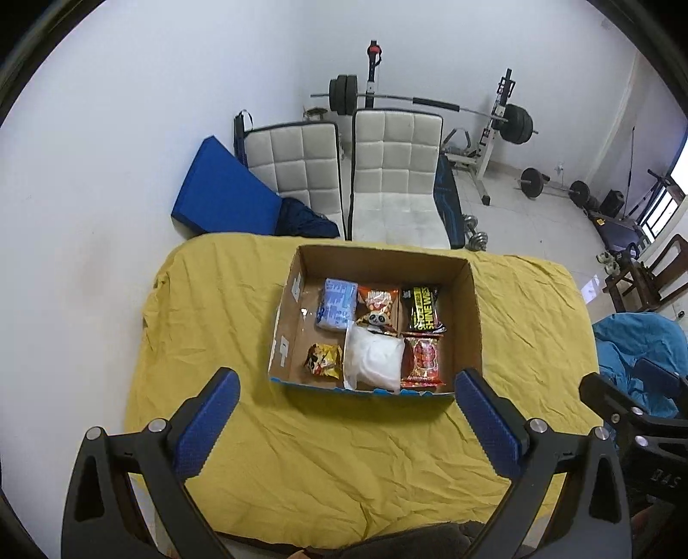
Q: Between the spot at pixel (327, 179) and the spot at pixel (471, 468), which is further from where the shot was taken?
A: spot at pixel (327, 179)
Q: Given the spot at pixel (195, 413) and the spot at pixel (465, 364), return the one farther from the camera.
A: spot at pixel (465, 364)
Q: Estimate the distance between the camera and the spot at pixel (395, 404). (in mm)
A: 439
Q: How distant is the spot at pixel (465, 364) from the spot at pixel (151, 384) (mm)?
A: 649
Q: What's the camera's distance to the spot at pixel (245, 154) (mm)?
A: 864
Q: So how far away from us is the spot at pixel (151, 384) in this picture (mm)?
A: 419
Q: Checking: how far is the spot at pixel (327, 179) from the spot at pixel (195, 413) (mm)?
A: 1067
